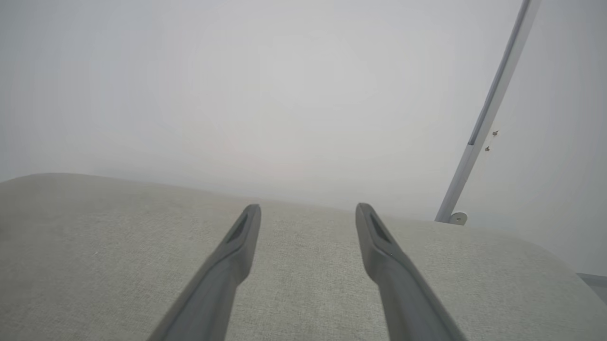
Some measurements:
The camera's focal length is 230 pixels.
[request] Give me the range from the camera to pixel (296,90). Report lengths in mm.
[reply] That's 496 mm.
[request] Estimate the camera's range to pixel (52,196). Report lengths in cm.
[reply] 40.9 cm from the camera.
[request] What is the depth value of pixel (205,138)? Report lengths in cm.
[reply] Pixel (205,138) sits about 57.0 cm away.
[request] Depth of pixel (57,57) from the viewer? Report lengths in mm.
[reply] About 523 mm.
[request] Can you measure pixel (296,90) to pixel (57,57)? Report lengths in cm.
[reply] About 57.9 cm.
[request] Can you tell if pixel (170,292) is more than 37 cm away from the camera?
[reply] no
